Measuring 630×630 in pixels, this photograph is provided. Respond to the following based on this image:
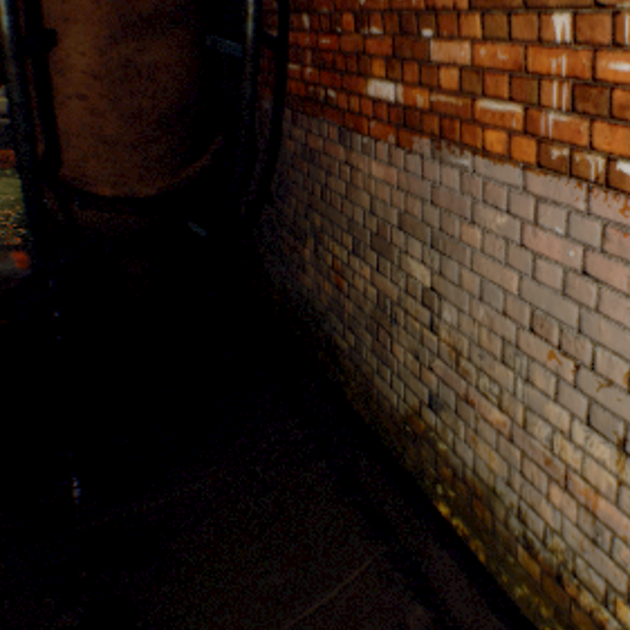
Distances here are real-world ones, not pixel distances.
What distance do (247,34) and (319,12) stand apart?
0.38 meters

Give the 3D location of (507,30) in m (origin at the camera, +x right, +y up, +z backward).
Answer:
(0.60, 0.89, -2.09)

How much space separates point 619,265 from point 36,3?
2.99 m

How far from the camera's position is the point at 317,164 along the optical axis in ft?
13.3

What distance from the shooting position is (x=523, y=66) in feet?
6.75

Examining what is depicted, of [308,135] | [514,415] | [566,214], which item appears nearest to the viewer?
[566,214]

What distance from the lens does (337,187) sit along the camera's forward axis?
12.5ft

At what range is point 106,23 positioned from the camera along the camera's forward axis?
3.44m

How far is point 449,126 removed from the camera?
8.42ft

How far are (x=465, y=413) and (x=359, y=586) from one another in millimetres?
1011

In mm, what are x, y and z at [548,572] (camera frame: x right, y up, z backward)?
(821, -884, -2481)

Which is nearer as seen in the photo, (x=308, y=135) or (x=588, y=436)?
(x=588, y=436)

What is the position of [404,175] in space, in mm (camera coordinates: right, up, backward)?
(398, 604, -3013)

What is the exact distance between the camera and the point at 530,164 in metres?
2.14

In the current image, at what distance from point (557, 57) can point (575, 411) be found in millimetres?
1072

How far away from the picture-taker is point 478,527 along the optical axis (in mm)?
2922

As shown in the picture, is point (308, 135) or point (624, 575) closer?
point (624, 575)

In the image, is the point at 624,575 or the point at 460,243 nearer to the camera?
the point at 624,575

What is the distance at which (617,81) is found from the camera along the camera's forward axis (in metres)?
1.70

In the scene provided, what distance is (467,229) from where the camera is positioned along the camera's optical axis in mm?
2592

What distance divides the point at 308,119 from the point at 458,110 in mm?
1726

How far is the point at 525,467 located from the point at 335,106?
207cm

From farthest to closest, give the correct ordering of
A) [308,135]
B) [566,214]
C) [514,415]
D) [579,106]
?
[308,135] → [514,415] → [566,214] → [579,106]
